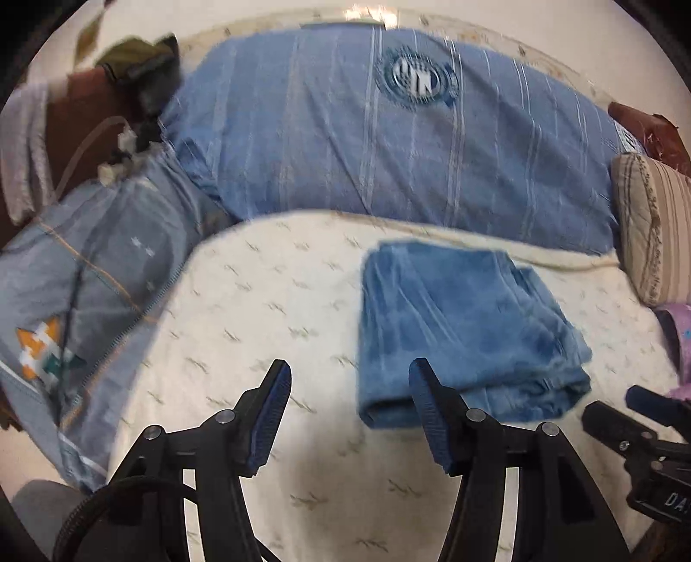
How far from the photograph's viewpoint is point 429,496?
0.170 meters

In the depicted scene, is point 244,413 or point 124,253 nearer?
point 244,413

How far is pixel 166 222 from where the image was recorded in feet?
1.319

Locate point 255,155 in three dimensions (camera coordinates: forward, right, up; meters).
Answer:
(0.501, -0.194, 0.290)

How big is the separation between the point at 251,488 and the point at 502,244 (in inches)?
23.48

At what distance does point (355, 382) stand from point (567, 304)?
39.2 cm

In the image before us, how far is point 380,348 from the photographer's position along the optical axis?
0.209 m

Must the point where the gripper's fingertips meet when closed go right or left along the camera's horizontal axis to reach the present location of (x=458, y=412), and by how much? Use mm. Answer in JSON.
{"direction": "right", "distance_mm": 38}

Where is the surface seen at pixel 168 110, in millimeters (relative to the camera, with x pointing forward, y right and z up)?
(509, -509, 516)

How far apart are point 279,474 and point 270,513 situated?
0.126ft

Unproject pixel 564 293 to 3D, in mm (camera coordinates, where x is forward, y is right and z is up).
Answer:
(362, 392, -6)

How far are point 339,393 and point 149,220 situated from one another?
439 mm

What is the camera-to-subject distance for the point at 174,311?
32.0 cm

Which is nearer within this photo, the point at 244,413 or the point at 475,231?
the point at 244,413

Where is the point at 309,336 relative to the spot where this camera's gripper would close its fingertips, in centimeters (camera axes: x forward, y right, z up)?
(17.4, -4.1, -1.8)

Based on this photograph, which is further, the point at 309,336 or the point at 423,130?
the point at 423,130

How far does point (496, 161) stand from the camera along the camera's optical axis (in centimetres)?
46.8

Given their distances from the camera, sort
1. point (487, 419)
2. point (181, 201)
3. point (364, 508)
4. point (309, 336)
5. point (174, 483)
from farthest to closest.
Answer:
1. point (181, 201)
2. point (309, 336)
3. point (364, 508)
4. point (487, 419)
5. point (174, 483)

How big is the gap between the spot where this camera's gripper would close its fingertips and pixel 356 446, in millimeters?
130

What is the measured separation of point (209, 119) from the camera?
0.472 meters

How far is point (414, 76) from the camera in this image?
0.425m

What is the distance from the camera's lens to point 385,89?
1.452 ft

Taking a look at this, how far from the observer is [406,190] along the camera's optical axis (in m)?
0.509

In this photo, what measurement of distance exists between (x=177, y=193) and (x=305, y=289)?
36.0 cm

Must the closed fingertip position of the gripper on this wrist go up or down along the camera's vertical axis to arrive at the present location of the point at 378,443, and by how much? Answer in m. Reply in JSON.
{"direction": "down", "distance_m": 0.102}

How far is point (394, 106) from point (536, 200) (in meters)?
0.381

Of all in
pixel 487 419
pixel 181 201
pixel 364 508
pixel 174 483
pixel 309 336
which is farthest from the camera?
pixel 181 201
